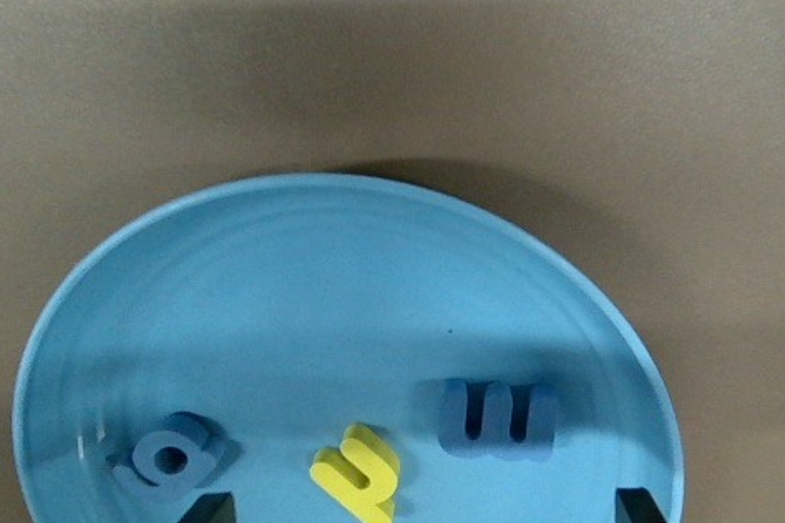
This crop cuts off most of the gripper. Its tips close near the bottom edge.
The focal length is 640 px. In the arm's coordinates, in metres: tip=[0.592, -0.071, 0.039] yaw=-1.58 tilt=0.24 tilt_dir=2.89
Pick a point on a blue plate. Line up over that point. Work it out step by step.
Blue plate: at (291, 307)
Going straight down, the gripper lands at: (439, 425)
Offset right in the picture: about -0.045 m
Offset up in the picture: about 0.035 m
Picture right, in the arm's axes = (cos(yaw), sin(yaw)) = (cos(-1.58), sin(-1.58)) = (-0.009, -1.000)
Picture up, in the arm's axes = (-sin(yaw), cos(yaw)) = (1.000, -0.009)
Move = offset right * picture right + offset up * picture up = -0.045 * (-0.009, -1.000) + 0.035 * (1.000, -0.009) = (0.035, 0.045) m
New position = tip + move = (0.592, -0.071) + (0.035, 0.045) = (0.627, -0.026) m
Distance to move = sqrt(0.035^2 + 0.045^2) = 0.057 m
Lined up before moving (within 0.02 m)? 0.057 >= 0.02, so no
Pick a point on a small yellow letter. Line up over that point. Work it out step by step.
Small yellow letter: at (357, 474)
Going straight down, the gripper lands at: (439, 425)
Offset right in the picture: about -0.028 m
Offset up in the picture: about -0.023 m
Picture right, in the arm's axes = (cos(yaw), sin(yaw)) = (cos(-1.58), sin(-1.58)) = (-0.009, -1.000)
Picture up, in the arm's axes = (-sin(yaw), cos(yaw)) = (1.000, -0.009)
Move = offset right * picture right + offset up * picture up = -0.028 * (-0.009, -1.000) + (-0.023) * (1.000, -0.009) = (-0.023, 0.028) m
New position = tip + move = (0.592, -0.071) + (-0.023, 0.028) = (0.569, -0.043) m
Distance to move = sqrt((-0.023)^2 + 0.028^2) = 0.036 m
Lined up before moving (within 0.02 m)? 0.036 >= 0.02, so no
